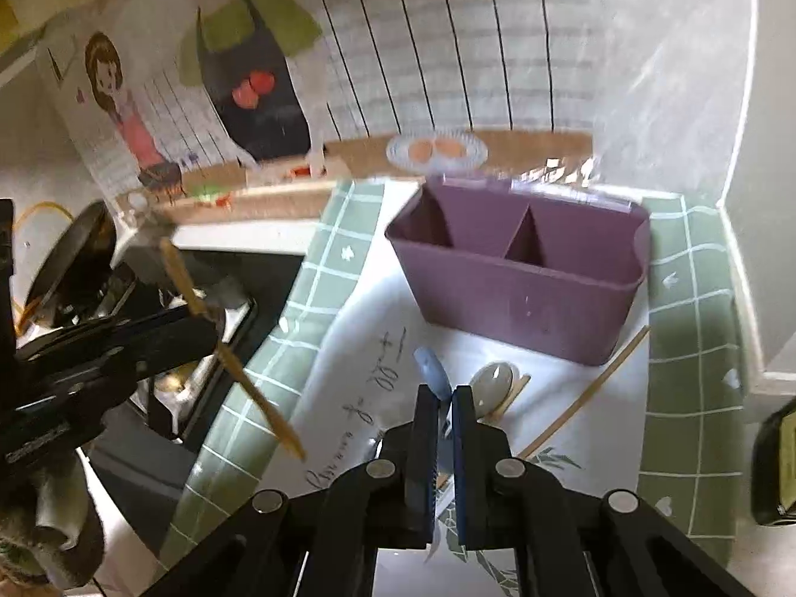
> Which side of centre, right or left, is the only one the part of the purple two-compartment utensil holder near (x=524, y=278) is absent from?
left
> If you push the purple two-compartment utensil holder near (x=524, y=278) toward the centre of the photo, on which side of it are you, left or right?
right
